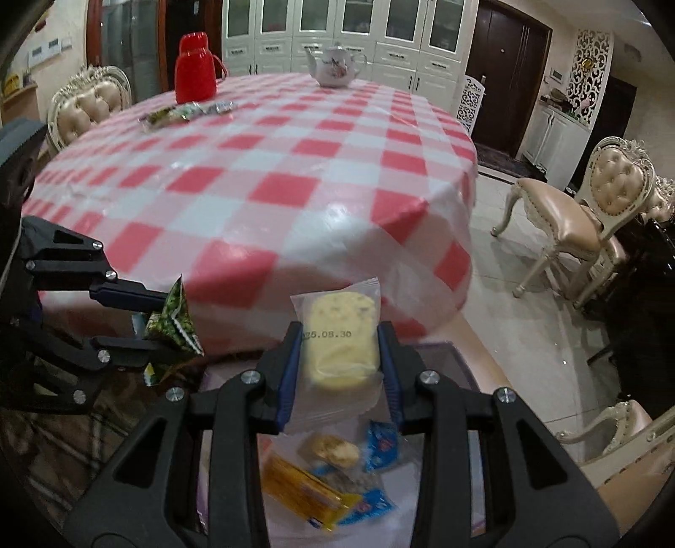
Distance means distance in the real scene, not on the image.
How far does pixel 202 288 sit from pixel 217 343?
64 millimetres

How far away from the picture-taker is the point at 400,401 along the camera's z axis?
69 mm

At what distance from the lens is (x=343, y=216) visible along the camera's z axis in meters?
0.208

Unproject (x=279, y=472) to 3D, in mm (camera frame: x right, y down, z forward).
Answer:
(-74, 254, 232)

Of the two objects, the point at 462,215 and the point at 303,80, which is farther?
the point at 303,80

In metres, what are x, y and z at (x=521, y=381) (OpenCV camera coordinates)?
(0.763, 0.501, 0.816)

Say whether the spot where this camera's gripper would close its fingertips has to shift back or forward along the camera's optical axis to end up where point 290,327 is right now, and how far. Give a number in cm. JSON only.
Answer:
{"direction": "back", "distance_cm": 2.2}

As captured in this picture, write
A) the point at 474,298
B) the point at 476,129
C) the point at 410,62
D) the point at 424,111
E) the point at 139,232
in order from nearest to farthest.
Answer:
the point at 139,232 < the point at 424,111 < the point at 474,298 < the point at 410,62 < the point at 476,129

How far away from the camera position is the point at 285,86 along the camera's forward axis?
2.264ft

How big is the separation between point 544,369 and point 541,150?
278.6 cm

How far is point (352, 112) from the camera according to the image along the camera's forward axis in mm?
454

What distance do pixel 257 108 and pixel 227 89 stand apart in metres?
0.410

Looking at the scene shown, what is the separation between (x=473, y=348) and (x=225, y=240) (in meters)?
0.457

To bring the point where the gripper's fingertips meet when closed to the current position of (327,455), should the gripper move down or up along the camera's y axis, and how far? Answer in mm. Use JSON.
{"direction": "down", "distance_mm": 205}

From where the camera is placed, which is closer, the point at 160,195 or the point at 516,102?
the point at 160,195

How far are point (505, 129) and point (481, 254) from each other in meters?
2.538

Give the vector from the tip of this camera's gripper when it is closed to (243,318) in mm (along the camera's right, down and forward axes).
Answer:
(-74, 6, 53)

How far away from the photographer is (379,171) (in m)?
0.270

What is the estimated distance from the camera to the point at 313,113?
0.435 m

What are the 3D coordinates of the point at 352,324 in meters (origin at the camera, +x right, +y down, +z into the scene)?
(0.005, 0.026, 0.109)

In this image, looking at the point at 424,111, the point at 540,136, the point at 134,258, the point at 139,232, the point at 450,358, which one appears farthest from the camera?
the point at 540,136

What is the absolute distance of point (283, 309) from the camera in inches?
7.66

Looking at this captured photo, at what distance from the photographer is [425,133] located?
1.327 ft

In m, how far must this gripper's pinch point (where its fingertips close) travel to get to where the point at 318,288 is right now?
0.067

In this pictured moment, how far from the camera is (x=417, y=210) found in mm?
231

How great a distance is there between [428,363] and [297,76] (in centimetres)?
113.4

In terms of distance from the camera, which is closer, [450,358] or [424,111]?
[450,358]
